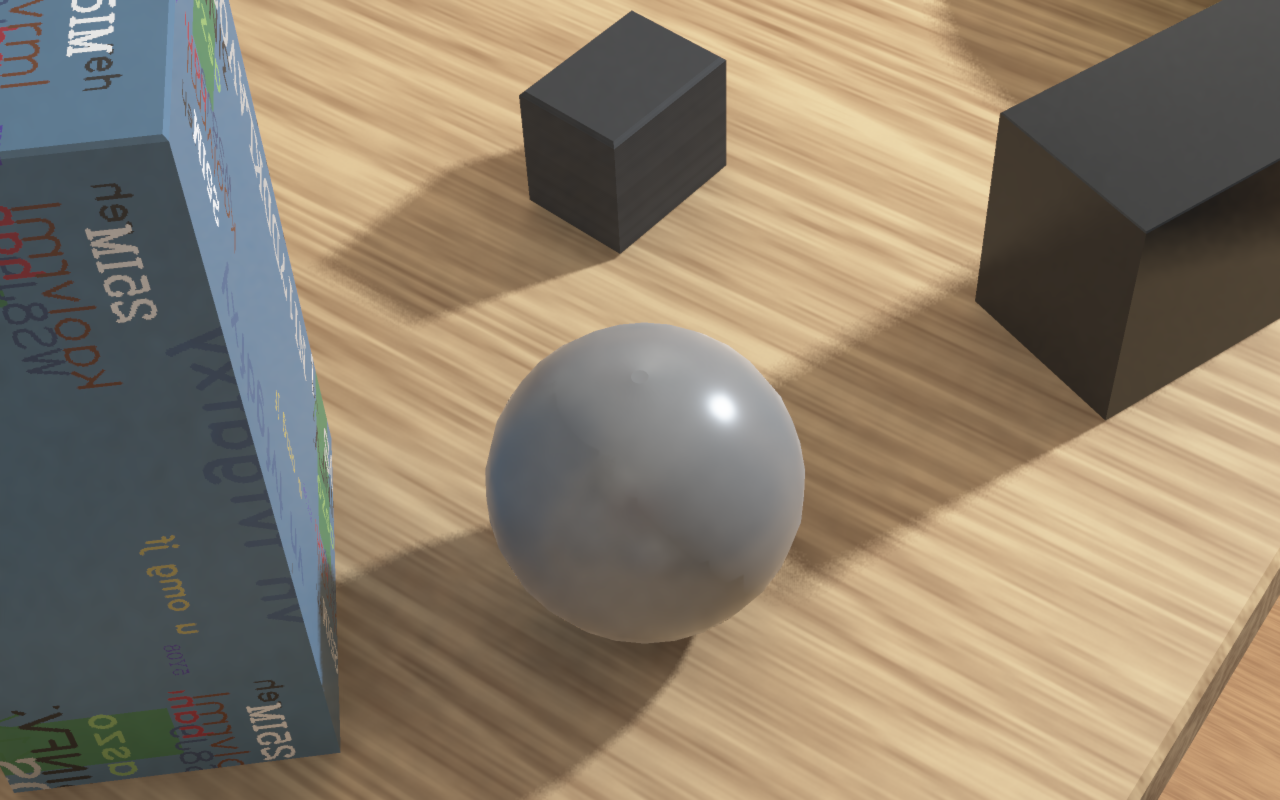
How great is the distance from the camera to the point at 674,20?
57.5cm

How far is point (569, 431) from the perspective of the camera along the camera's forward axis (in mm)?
396

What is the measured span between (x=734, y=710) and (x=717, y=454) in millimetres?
63

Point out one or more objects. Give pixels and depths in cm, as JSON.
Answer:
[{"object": "block", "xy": [625, 130], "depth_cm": 48.9}]

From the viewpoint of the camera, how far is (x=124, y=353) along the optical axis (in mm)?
325

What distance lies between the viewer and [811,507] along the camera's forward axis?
0.461 m

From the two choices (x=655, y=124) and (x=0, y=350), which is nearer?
(x=0, y=350)

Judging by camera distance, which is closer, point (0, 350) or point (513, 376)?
point (0, 350)

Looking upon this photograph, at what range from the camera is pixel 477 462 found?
1.550 ft

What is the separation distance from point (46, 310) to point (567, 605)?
0.435ft

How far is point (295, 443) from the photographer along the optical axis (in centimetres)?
40.5

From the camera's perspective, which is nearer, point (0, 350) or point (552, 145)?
point (0, 350)

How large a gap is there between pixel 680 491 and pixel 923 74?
0.685 ft

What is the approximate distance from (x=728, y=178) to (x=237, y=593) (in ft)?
0.678

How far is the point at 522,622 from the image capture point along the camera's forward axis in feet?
1.452

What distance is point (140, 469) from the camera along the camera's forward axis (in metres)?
0.347

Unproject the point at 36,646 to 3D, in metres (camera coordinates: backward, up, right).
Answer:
(-0.381, -0.046, -0.113)

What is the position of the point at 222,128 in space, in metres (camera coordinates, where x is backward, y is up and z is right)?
(-0.351, 0.047, -0.072)
